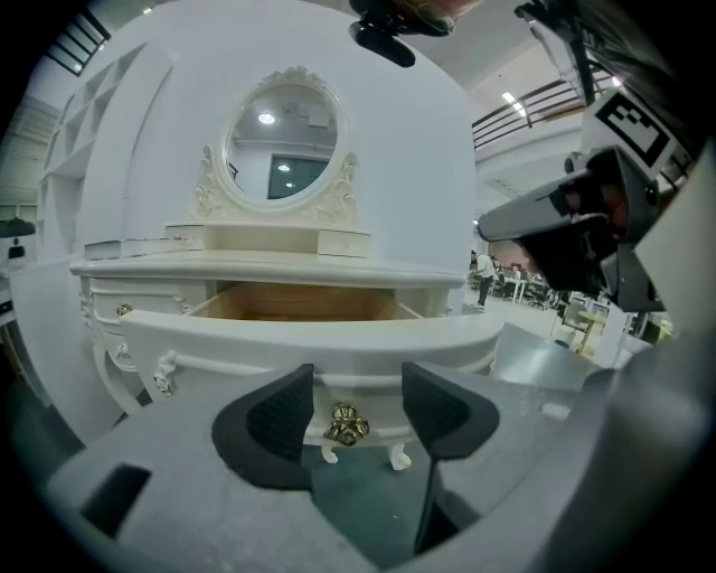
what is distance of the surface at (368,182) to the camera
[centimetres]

The depth is 63.9 cm.

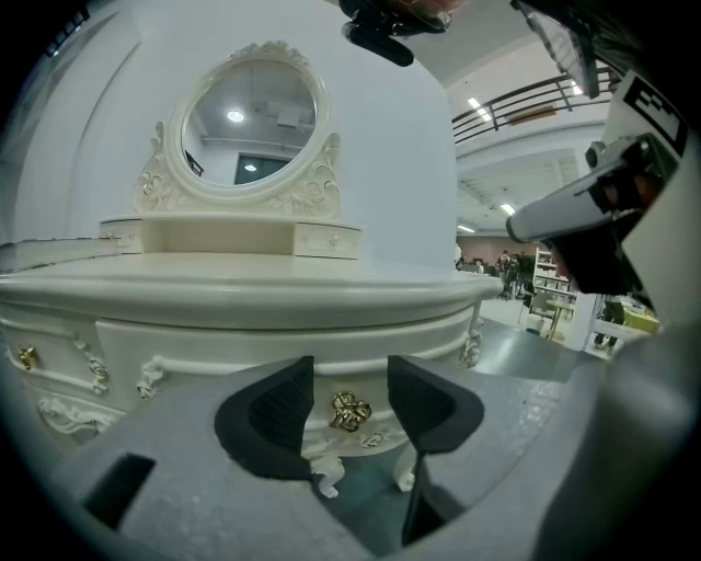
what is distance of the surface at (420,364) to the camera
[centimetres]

The depth is 7.9 cm.

